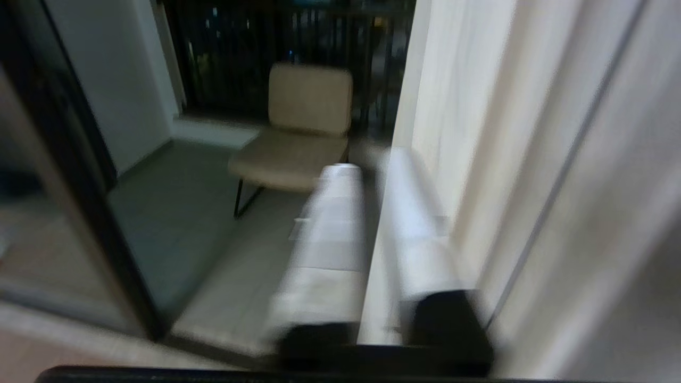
what depth is the spot at [316, 157] at Answer: 2.04 m
What's the depth to the spot at [360, 23]? Answer: 2.06 m
depth of the spot at [229, 230] Answer: 2.01 m
Who's closer to the camera, the spot at [302, 44] or the spot at [288, 172]? Answer: the spot at [288, 172]
How far from the camera would you say the spot at [345, 103] is? Answer: 2.05 m
